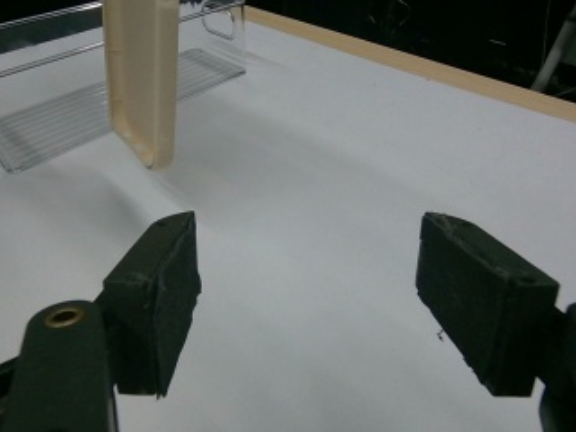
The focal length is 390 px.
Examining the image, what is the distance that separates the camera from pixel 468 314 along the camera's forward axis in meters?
0.080

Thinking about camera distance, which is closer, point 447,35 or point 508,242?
point 508,242

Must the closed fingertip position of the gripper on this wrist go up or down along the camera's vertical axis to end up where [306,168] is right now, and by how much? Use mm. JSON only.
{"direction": "up", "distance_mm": 43}

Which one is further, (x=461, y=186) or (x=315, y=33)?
(x=315, y=33)

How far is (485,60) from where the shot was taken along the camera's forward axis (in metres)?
1.646

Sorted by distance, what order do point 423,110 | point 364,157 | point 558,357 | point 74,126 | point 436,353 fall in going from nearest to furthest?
point 558,357 → point 436,353 → point 364,157 → point 74,126 → point 423,110

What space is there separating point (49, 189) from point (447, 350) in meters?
0.279

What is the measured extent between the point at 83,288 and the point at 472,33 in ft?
6.067

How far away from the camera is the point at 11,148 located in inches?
12.24

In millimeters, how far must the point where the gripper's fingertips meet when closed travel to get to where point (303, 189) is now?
172

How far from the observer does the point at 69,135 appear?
0.326m

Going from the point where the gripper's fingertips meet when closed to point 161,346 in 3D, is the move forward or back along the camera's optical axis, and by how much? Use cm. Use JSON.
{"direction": "back", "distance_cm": 4.3}

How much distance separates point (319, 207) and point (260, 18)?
1.446ft

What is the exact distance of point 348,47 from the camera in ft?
1.698

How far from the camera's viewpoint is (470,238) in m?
0.084

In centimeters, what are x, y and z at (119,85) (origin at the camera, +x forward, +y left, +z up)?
(25.9, 11.4, 8.8)

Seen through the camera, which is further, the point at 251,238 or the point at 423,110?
the point at 423,110

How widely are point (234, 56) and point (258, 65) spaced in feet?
0.104

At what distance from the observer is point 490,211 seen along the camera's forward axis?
0.269 m

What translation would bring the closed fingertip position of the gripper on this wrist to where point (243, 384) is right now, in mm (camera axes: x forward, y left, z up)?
(69, 26, -72)

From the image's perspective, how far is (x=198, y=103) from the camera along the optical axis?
371mm

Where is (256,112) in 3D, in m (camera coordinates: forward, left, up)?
(0.362, 0.029, 0.096)

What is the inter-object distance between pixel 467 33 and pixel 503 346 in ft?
6.264

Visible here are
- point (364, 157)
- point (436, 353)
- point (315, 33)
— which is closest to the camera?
point (436, 353)

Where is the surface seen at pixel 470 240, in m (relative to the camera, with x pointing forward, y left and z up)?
(0.084, -0.038, -0.005)

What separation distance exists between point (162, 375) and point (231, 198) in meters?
0.209

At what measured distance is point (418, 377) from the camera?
0.612 feet
